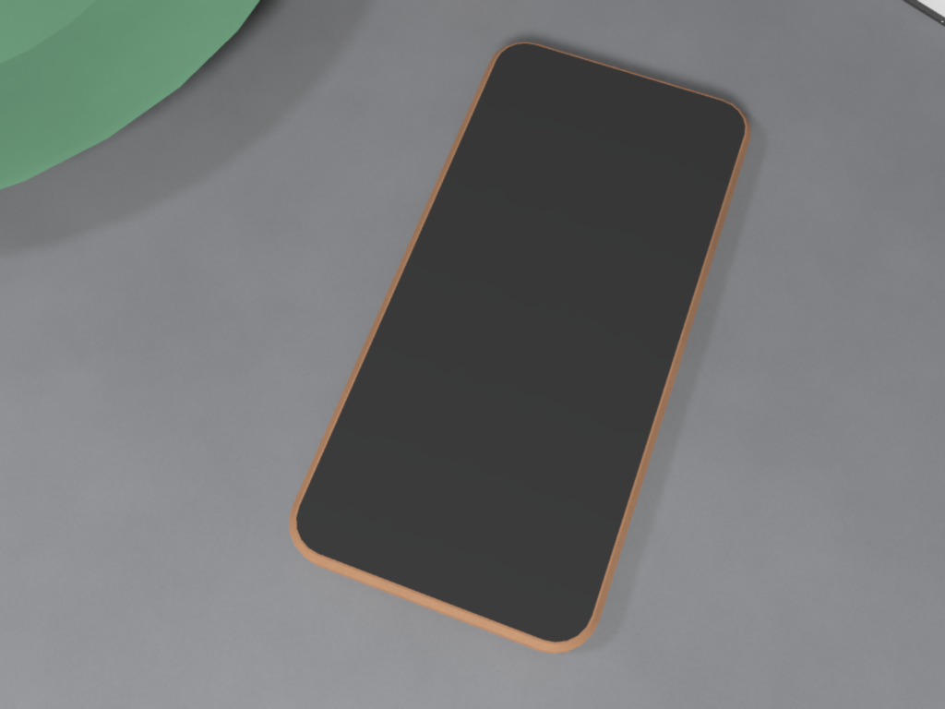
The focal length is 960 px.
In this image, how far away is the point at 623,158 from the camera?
25.8 cm

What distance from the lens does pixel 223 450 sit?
237mm

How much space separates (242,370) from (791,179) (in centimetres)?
15.7

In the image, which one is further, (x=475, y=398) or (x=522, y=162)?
(x=522, y=162)

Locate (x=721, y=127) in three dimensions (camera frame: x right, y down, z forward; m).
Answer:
(0.068, -0.062, 0.261)

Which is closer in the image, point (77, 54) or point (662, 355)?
point (662, 355)

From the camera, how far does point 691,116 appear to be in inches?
10.34

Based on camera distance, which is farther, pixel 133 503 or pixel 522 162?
pixel 522 162

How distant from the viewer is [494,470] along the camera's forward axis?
0.744 feet

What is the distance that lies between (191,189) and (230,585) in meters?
0.11

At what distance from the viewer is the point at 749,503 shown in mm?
232

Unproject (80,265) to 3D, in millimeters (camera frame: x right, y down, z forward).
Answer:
(-104, -24, 256)

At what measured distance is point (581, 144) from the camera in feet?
0.85

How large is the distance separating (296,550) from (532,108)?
13.3cm

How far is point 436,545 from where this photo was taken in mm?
220

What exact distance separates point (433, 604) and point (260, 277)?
9.8cm

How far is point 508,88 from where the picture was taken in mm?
266
